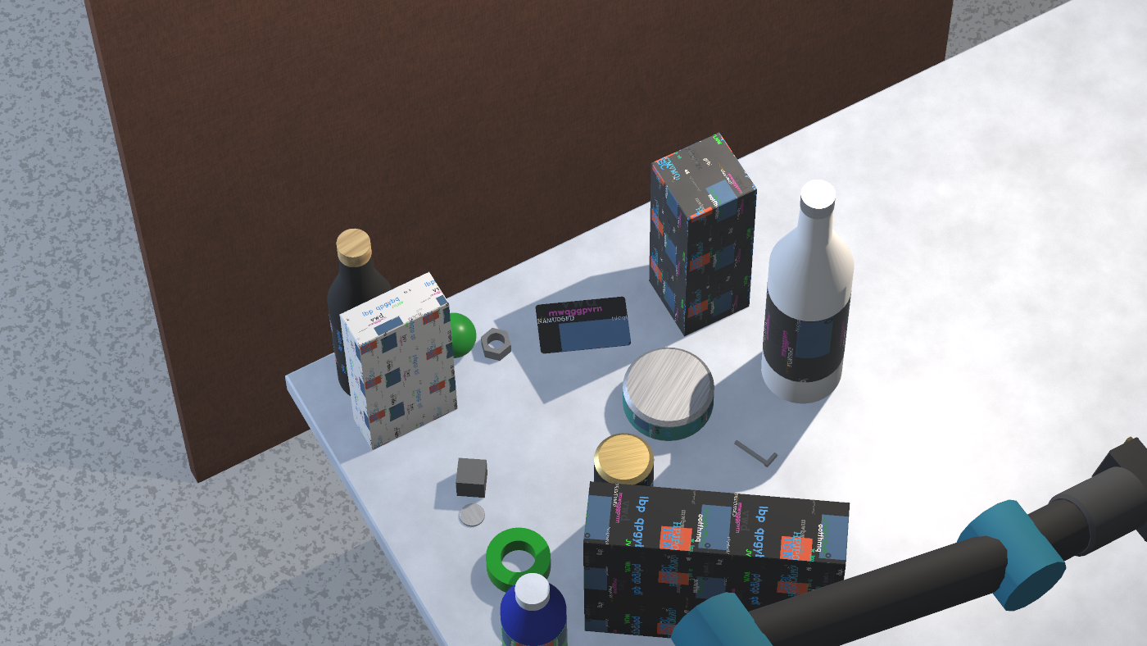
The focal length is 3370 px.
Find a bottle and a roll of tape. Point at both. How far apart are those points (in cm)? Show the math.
Bottle: at (808, 302), depth: about 299.5 cm
Roll of tape: at (514, 543), depth: about 306.4 cm
Offset across the image: about 34.2 cm
Depth offset = 306.4 - 299.5 = 6.9 cm
Total distance = sqrt(offset across the image^2 + depth offset^2) = sqrt(34.2^2 + 6.9^2) = 34.9 cm
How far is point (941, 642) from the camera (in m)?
3.024
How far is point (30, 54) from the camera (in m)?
4.337
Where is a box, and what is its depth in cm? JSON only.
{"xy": [701, 552], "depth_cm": 287.8}
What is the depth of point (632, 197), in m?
4.011
